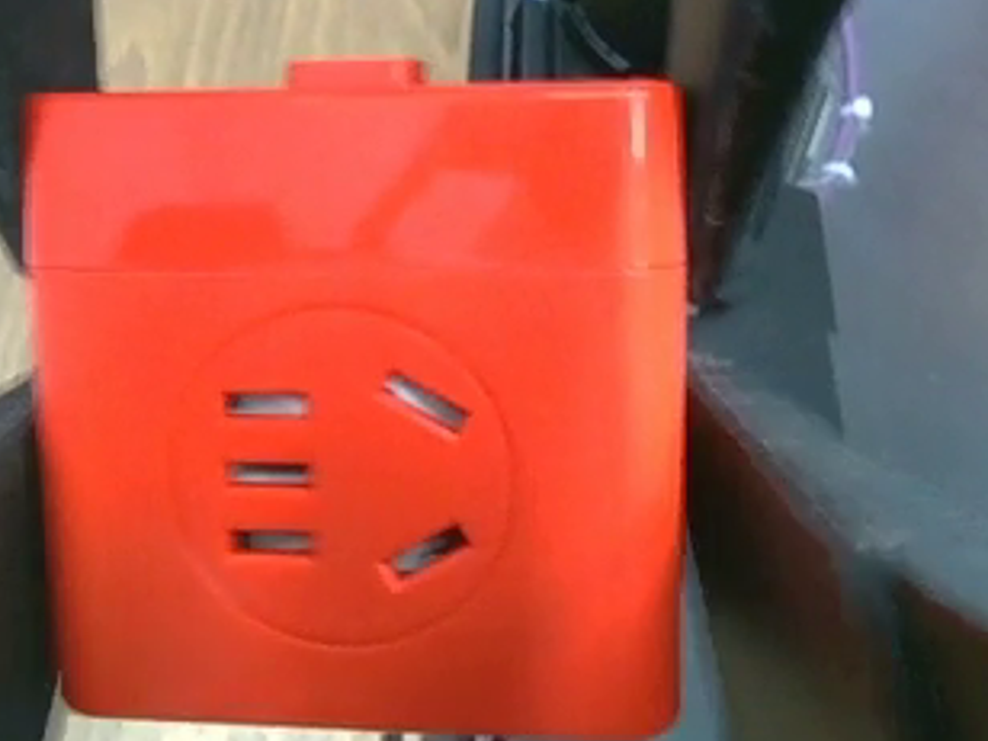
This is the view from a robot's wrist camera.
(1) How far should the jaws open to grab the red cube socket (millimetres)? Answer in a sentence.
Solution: The width across the red cube socket works out to 59 millimeters.
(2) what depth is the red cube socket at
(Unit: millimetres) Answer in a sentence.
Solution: The red cube socket has a depth from the camera of 111 millimeters.
